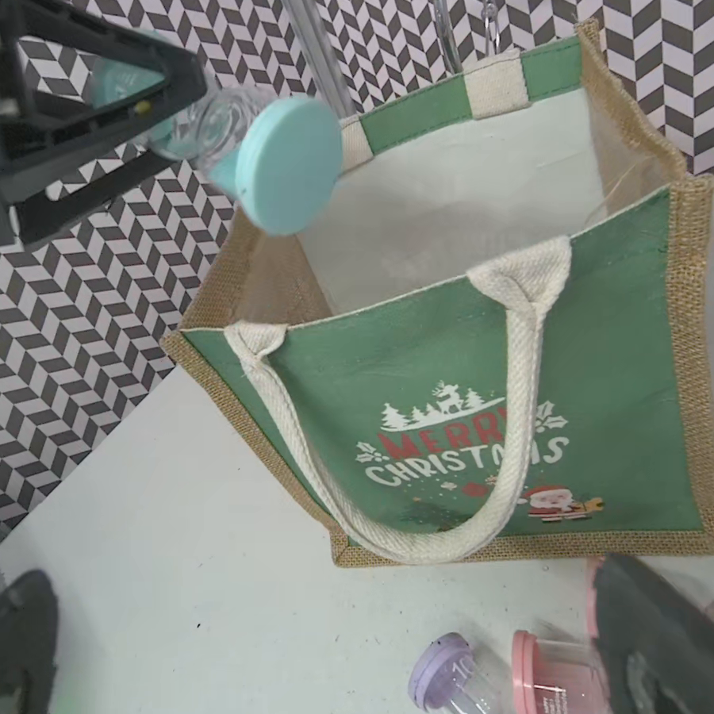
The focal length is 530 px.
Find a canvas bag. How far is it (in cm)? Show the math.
Position in the image: (452, 434)
Edges: (187, 311), (704, 285)
Apparent size = √((704 - 187)² + (311 - 285)²) = 518 px
Physical size ≈ 23.6 cm
Distance = focal length × physical size / apparent size = 530 × 23.6 / 518 = 24.1 cm
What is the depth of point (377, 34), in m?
0.71
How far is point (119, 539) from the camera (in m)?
0.52
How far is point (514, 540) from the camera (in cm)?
34.9
